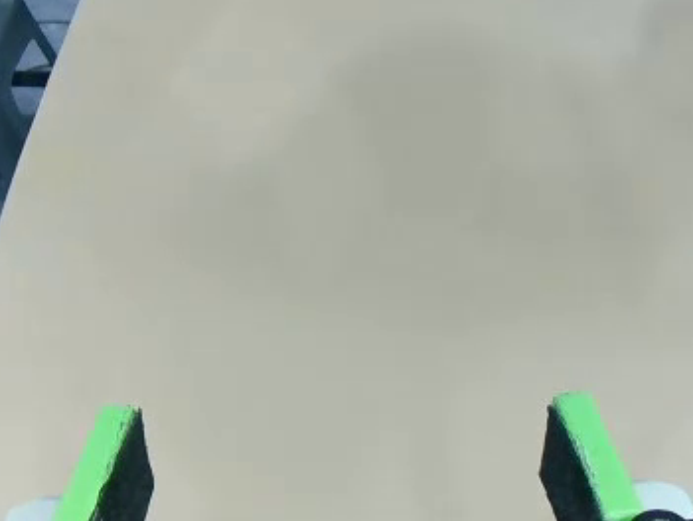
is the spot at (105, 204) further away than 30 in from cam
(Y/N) N
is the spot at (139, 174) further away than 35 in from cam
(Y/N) N
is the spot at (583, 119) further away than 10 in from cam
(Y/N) Y
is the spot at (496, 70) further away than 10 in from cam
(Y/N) Y
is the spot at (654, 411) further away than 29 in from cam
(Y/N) N
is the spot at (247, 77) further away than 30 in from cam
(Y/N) N
